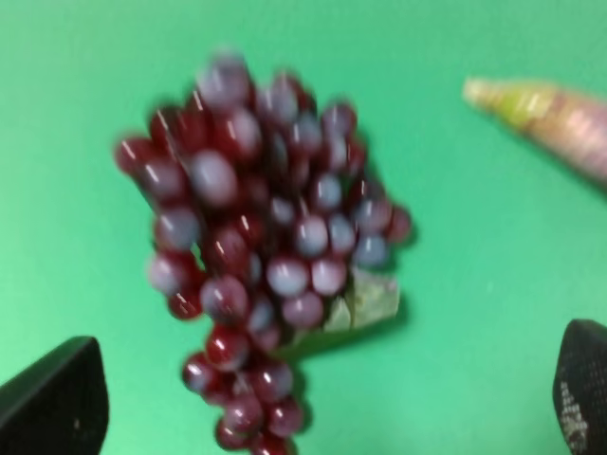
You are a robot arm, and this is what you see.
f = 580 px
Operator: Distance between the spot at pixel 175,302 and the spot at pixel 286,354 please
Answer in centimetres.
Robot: Approximately 5.9 cm.
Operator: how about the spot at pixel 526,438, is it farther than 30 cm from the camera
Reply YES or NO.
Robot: NO
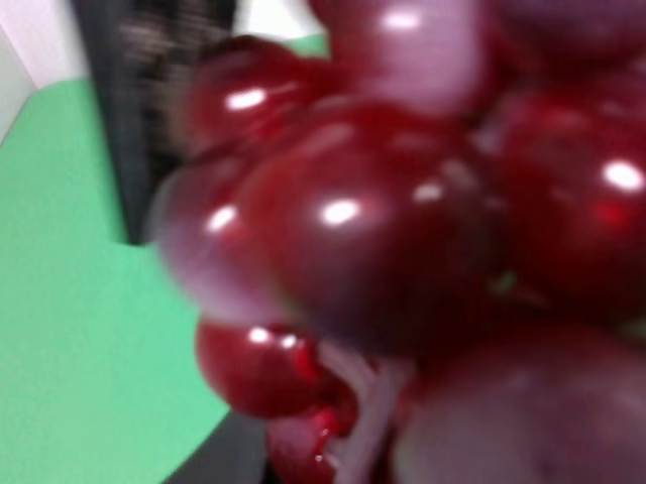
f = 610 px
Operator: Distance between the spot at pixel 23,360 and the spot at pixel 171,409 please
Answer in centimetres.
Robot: Approximately 9.4 cm.
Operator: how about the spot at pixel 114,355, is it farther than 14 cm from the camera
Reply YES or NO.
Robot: YES
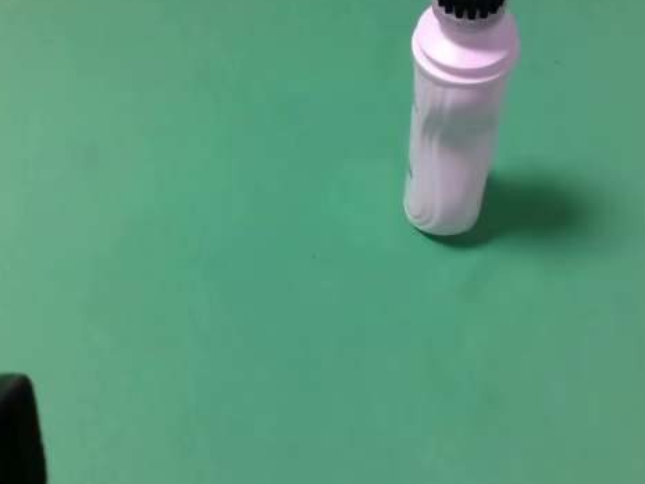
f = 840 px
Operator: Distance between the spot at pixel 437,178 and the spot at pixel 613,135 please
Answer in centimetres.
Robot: Approximately 12.2 cm.
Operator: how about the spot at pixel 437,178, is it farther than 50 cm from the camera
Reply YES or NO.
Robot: NO
